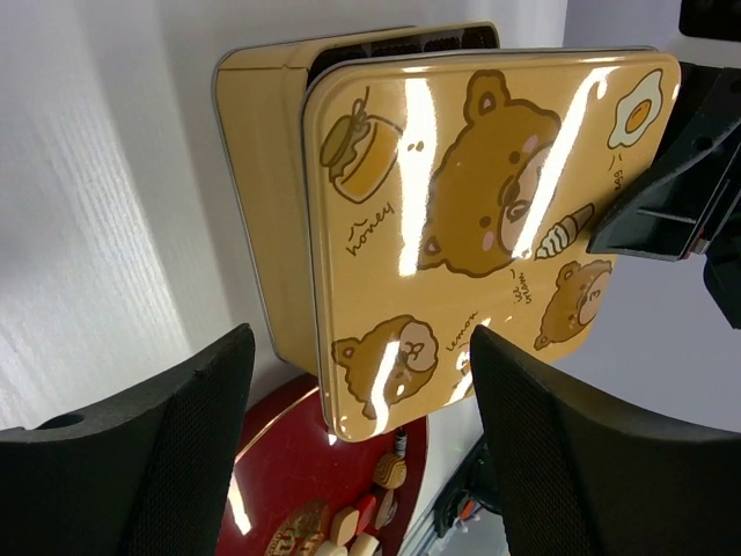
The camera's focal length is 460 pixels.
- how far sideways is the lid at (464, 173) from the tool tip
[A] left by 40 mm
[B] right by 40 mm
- B
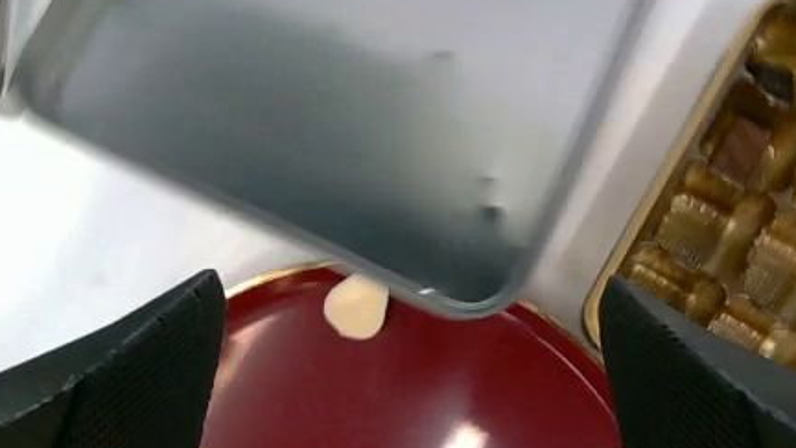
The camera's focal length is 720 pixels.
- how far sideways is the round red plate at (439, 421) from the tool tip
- Right by 11 mm.
